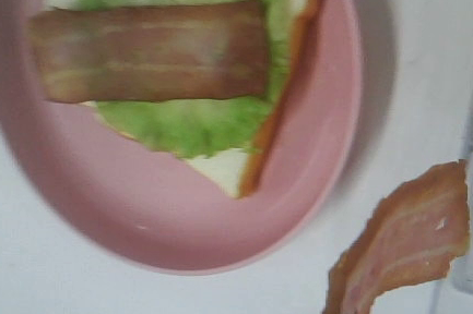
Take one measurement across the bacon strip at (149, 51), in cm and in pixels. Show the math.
Actual span ≈ 4.3 cm
Edge pixels: (147, 6), (152, 100)
Span in the image = sqrt((152 - 147)^2 + (100 - 6)^2) = 94 px
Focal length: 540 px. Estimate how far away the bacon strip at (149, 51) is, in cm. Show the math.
Distance = focal length * actual span / span in the image = 540 * 4.3 / 94 = 24.7 cm
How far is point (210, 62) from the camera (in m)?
0.254
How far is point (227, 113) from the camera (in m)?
0.262
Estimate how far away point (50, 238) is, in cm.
34.3
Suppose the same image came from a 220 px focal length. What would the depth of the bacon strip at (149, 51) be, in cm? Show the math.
Distance = focal length * actual span / span in the image = 220 * 4.3 / 94 = 10.1 cm
